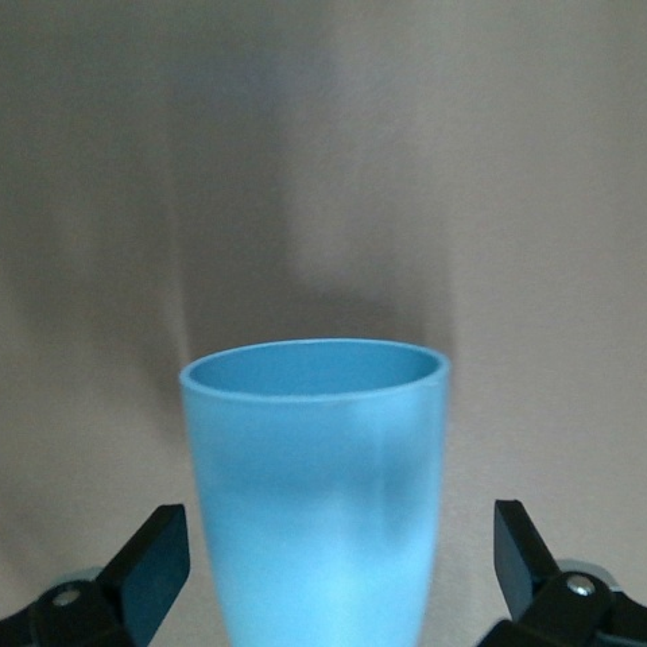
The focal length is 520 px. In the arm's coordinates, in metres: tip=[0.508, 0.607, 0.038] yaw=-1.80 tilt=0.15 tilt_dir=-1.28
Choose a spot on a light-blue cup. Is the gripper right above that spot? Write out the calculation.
Light-blue cup: pixel (317, 434)
Going straight down, the gripper lands at: (342, 515)
Offset right in the image ~ -0.008 m
Offset up in the image ~ 0.036 m
Image right, in the arm's axes = (cos(yaw), sin(yaw)) = (cos(-1.80), sin(-1.80)) = (-0.227, -0.974)
Image up, in the arm's axes = (-sin(yaw), cos(yaw)) = (0.974, -0.227)
Move = offset right * image right + offset up * image up = -0.008 * (-0.227, -0.974) + 0.036 * (0.974, -0.227) = (0.037, 0.000) m
Target = tip + move = (0.508, 0.607) + (0.037, 0.000) = (0.545, 0.607) m
Length of the move = sqrt(0.037**2 + 0.000**2) = 0.037 m
Lined up (within 0.02 m)? 0.037 >= 0.02, so no
